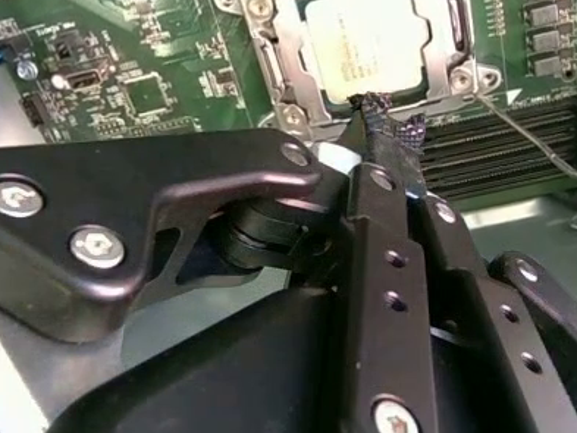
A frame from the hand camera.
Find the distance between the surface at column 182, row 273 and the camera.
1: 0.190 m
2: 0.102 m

2

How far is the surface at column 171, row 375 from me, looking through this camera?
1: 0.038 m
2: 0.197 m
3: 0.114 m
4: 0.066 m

4

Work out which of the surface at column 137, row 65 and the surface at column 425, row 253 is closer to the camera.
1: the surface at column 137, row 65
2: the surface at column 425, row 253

2

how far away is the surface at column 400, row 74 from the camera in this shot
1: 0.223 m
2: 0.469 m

1

